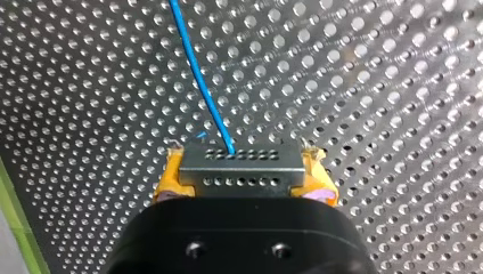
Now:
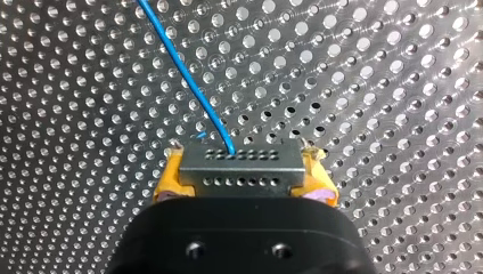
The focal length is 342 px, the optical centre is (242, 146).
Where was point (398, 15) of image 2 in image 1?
out of view
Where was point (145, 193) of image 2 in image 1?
hidden
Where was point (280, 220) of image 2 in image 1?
on the gripper
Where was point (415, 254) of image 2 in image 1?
out of view
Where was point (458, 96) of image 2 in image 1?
out of view
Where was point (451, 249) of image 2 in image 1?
out of view
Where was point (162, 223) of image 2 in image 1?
on the gripper
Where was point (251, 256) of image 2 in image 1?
on the gripper
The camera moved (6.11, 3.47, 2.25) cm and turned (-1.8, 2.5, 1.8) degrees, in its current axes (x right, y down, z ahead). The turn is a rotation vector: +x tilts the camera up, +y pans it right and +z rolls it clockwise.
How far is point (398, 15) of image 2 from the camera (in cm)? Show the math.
Match in image 1: out of view, so can't triangulate
Depth by eye: about 22.9 cm
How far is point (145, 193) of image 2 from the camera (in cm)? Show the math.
Match in image 1: hidden, so can't triangulate
Depth by eye: about 34.7 cm
